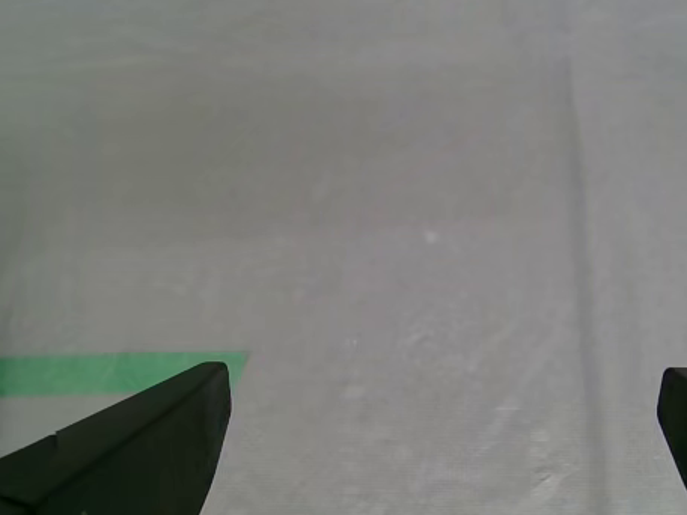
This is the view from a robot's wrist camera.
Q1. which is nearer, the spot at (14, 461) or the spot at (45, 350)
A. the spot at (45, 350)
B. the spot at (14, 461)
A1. B

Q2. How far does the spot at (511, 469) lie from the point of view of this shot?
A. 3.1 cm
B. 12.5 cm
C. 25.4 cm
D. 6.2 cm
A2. C

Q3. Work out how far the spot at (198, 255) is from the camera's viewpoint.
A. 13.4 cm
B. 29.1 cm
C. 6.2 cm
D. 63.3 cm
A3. B

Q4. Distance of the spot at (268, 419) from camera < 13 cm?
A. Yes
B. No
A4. B

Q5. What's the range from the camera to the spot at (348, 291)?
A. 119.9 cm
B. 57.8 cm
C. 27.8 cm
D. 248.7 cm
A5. C

